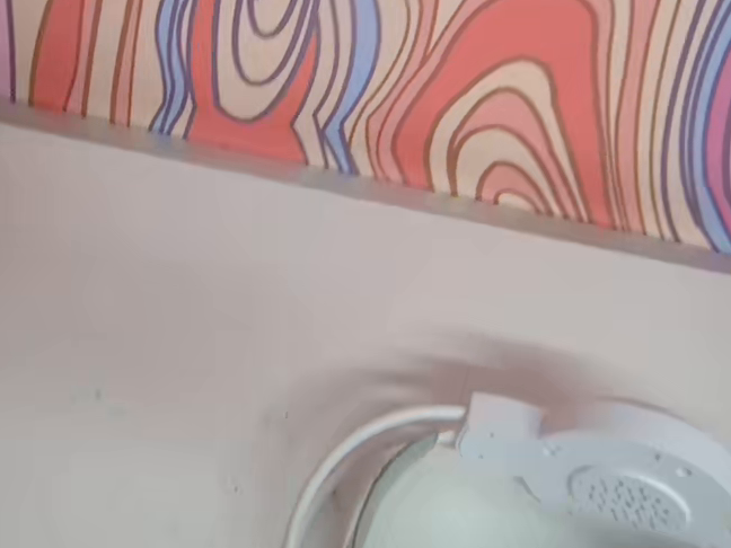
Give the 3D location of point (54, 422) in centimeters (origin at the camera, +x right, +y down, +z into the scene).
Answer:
(-17.0, 7.5, 39.6)

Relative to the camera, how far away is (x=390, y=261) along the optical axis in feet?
1.736

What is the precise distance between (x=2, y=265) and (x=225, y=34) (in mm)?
208

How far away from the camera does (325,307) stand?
1.609 ft

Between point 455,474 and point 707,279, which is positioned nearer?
point 455,474

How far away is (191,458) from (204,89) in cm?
25.4

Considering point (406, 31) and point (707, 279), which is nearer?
point (406, 31)

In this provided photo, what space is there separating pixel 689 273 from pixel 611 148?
10.0 cm

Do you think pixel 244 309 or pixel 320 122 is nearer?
pixel 244 309

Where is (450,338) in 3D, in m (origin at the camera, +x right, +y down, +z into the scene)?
(0.049, 0.036, 0.504)

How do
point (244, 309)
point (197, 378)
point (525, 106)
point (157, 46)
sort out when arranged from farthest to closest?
point (525, 106), point (157, 46), point (244, 309), point (197, 378)

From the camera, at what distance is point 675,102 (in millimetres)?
551

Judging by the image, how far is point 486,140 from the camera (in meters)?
0.571

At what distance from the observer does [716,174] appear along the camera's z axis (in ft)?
1.952

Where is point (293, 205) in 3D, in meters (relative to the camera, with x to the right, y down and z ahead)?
(-0.053, -0.046, 0.535)

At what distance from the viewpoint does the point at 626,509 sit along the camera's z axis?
1.351ft

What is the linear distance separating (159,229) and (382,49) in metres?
0.190

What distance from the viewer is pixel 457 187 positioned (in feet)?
1.977

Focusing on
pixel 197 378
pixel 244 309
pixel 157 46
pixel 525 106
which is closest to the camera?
pixel 197 378

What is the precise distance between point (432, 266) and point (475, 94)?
0.117 m

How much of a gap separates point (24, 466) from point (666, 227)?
491 millimetres

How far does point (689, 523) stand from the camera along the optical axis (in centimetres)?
40.3

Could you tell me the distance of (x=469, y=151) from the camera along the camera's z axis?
0.580 meters
